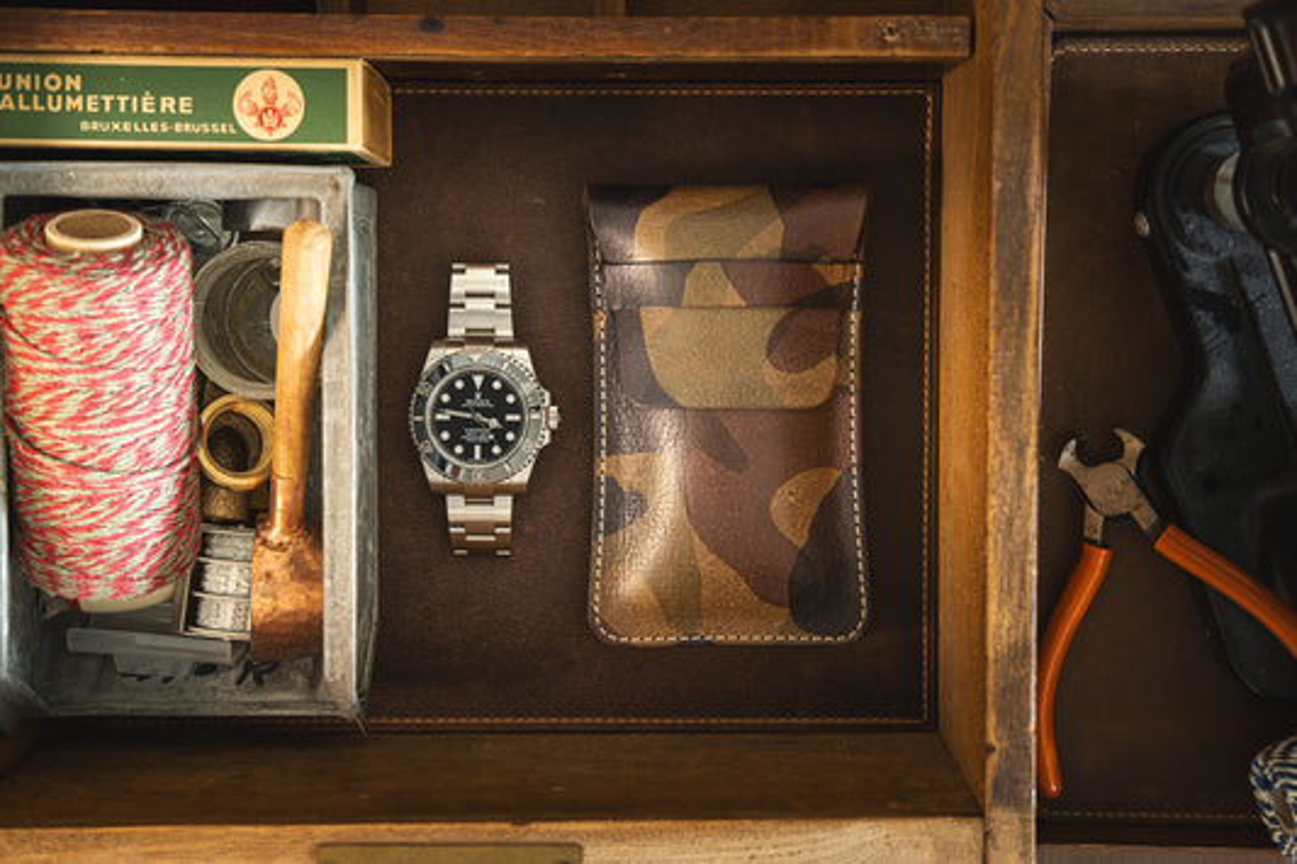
(1) Quick one: is the black watch dial at pixel (475,417) under 1 centimetre wide?
Solution: No
(2) Across, is the silver wristwatch at pixel (480,412) bigger than 7 centimetres?
Solution: No
(3) I wonder which is bigger, the camouflage leather pouch at pixel (728,414) or the orange rubber grip at pixel (1059,651). Reply in plain English.
Solution: The camouflage leather pouch.
(4) How wide does the camouflage leather pouch at pixel (728,414) measure in centimetres? Reply in plain English.
Solution: Approximately 7.9 centimetres.
(5) Looking at this photo, what's the depth of the silver wristwatch at pixel (480,412) in centimetres? Reply in plain English.
Solution: Approximately 40.9 centimetres.
(6) Measure the stainless steel watch bracelet at pixel (468,329) for me, longest side. I need it in centimetres. Reply in plain English.
Solution: It measures roughly 8.8 centimetres.
